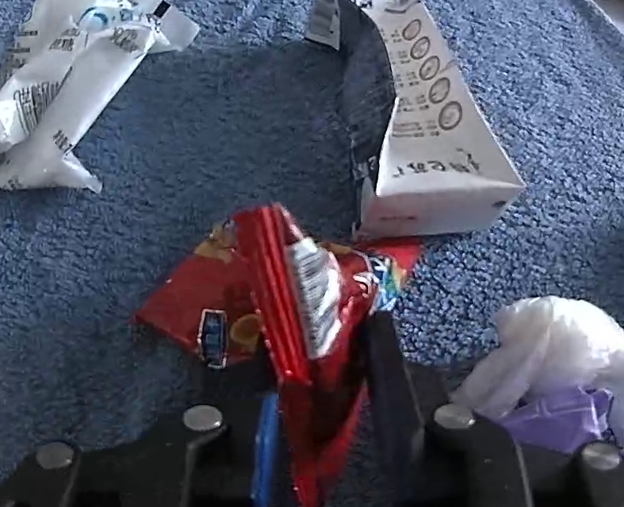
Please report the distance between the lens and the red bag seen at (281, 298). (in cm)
Estimated at 10.5 cm.
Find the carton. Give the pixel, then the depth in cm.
(423, 132), 15.2 cm
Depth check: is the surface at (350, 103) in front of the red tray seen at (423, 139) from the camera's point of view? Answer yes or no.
The camera can't see the red tray from here.
